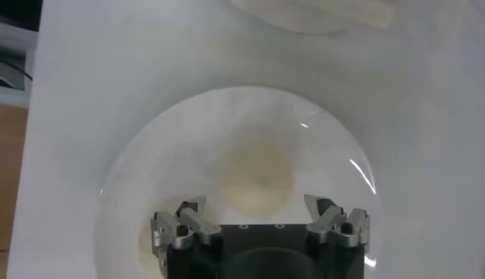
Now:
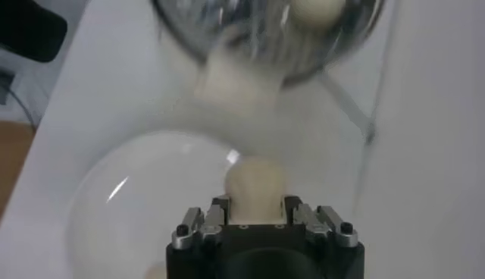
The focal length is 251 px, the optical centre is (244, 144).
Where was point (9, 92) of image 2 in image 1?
[24, 73]
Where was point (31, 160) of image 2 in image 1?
[31, 162]
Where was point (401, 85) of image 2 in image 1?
out of view
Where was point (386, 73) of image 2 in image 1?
out of view
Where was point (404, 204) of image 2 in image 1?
out of view
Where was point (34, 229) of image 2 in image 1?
[56, 256]
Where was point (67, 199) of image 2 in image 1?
[91, 211]
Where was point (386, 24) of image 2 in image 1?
out of view
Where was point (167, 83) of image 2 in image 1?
[206, 19]
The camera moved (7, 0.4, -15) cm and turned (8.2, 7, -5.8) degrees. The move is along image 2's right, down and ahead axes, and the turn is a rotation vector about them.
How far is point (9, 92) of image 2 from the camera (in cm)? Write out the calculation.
In image 1: (24, 73)
Lens distortion: small
Corrected for the turn = (24, 73) rotated by (-8.2, -7, 5.8) degrees = (-19, 79)
Disparity in x = -19 - 9 = -28 px
Pixels from centre = -19 - 244 = -263 px
Depth = (focal length * move right - pixels from centre * move ahead) / disparity = (251 * 7 - (-263) * (-15)) / (-28) = (1757 - 3945) / (-28) = -2188 / (-28) = 78.1 cm
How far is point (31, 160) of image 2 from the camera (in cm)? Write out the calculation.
In image 1: (31, 162)
Lens distortion: small
Corrected for the turn = (31, 162) rotated by (-8.2, -7, 5.8) degrees = (-35, 177)
Disparity in x = -35 - 31 = -66 px
Pixels from centre = -35 - 244 = -279 px
Depth = (focal length * move right - pixels from centre * move ahead) / disparity = (251 * 7 - (-279) * (-15)) / (-66) = (1757 - 4185) / (-66) = -2428 / (-66) = 36.8 cm
